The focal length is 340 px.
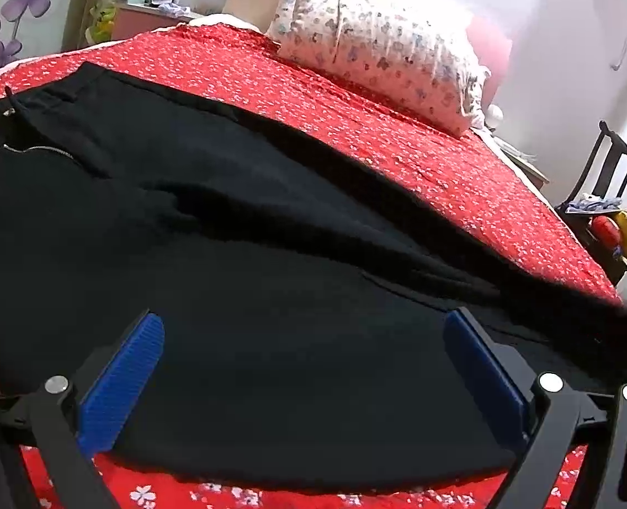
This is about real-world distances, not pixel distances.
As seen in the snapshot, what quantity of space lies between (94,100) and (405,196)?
375 mm

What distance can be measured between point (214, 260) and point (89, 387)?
0.527 feet

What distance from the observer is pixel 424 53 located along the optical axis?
0.892 meters

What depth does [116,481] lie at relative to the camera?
3.73 inches

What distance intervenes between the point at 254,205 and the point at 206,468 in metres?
0.187

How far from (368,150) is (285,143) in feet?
0.761

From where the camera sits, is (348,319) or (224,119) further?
(224,119)

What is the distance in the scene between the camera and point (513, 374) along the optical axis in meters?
0.074

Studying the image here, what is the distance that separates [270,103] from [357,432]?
56.8cm

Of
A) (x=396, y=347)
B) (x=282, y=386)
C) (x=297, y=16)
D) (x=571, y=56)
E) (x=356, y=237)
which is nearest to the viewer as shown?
(x=282, y=386)

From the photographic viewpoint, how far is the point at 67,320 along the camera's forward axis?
0.131 m

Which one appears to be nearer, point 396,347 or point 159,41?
point 396,347

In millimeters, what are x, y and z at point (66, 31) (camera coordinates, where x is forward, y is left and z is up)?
(1193, 1380, 1192)

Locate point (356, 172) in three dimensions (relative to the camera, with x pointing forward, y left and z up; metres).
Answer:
(0.376, -0.049, 0.093)

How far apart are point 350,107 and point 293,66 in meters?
0.283

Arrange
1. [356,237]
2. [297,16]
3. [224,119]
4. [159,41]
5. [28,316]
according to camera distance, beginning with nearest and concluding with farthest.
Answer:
[28,316]
[356,237]
[224,119]
[159,41]
[297,16]

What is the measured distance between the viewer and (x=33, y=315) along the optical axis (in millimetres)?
120

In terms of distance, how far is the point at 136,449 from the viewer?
0.109 meters

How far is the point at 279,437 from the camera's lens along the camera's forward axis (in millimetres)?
143

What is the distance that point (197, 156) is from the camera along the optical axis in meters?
0.279

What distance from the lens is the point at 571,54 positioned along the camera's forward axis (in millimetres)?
1386

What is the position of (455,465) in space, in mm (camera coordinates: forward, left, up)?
(160, -83, -127)

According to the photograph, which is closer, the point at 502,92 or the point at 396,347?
the point at 396,347
